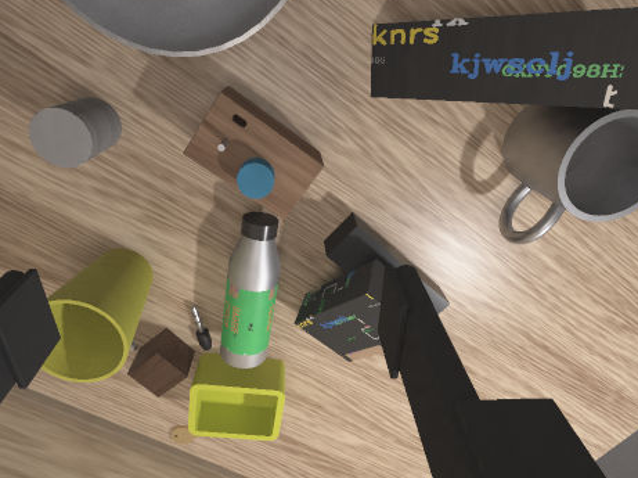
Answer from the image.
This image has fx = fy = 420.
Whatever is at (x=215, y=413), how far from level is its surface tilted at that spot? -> 90 degrees.
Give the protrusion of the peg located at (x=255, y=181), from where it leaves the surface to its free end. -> 1.6 cm.
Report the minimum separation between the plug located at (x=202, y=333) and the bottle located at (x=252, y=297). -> 1.4 cm.
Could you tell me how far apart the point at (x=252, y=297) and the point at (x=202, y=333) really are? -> 9.0 cm.
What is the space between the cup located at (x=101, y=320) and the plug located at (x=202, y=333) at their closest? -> 4.0 cm.
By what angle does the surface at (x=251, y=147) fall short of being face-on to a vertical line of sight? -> 0 degrees.
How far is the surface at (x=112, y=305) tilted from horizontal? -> 84 degrees.
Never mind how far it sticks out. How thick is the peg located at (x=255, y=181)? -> 2.6 cm.
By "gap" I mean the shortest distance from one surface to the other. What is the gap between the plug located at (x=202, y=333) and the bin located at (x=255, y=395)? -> 1.1 cm.
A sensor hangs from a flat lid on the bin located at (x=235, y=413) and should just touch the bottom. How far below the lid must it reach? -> 3.7 cm.
